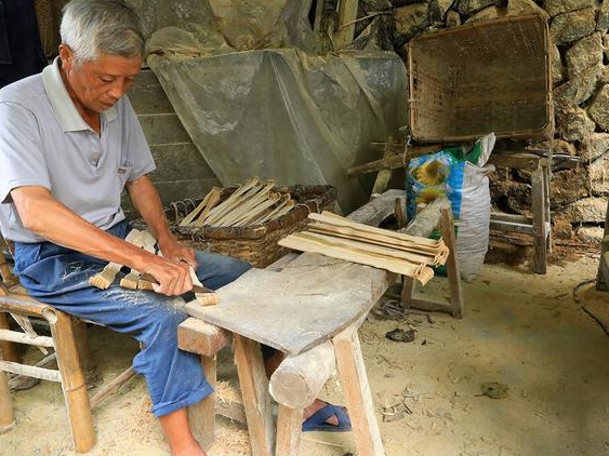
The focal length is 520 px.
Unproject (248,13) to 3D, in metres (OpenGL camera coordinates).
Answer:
(-0.42, 1.58, -3.90)

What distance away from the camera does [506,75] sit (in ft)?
15.0

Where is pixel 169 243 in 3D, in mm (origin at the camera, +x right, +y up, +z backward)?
(-627, -73, -2419)

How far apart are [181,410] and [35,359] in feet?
4.82

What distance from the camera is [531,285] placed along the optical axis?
12.6 ft

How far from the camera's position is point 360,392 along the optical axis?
1.75 metres

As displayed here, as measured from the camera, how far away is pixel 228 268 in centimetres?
235

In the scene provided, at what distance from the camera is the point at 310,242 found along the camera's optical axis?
92.0 inches

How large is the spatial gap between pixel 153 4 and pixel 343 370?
3.24m

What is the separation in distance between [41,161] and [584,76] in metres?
4.15

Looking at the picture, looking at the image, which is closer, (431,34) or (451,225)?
(451,225)

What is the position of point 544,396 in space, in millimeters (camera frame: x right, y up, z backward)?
(1171, -821, -2557)

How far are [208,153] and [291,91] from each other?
2.53 ft

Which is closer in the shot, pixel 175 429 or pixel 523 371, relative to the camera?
pixel 175 429

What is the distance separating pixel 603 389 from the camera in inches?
102

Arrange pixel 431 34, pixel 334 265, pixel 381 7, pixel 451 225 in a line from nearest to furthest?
pixel 334 265 < pixel 451 225 < pixel 431 34 < pixel 381 7

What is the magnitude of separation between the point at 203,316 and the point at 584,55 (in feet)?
13.1

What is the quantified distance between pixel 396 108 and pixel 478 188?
1.38 m

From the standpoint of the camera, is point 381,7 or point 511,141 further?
point 381,7

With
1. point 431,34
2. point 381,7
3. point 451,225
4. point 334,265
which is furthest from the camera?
point 381,7

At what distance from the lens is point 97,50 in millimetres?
1832

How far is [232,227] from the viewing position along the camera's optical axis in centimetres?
282

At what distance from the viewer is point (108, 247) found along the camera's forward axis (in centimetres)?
186
